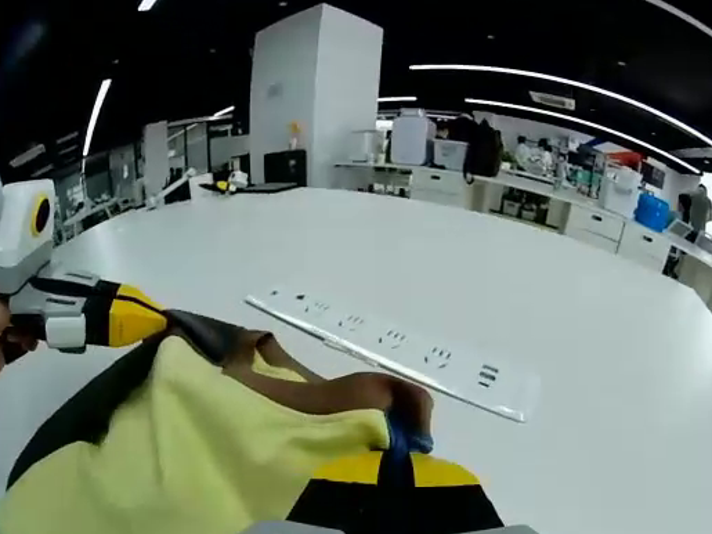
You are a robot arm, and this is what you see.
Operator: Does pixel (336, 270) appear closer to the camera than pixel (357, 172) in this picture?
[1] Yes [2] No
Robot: [1] Yes
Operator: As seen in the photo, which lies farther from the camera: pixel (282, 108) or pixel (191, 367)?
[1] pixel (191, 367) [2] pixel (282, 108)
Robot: [2] pixel (282, 108)
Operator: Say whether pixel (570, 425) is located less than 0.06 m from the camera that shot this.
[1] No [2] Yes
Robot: [1] No
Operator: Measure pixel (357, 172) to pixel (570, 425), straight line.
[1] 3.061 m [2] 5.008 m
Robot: [1] 3.061 m
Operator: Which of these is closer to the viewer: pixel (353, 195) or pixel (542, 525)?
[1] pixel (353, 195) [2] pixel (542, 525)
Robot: [2] pixel (542, 525)
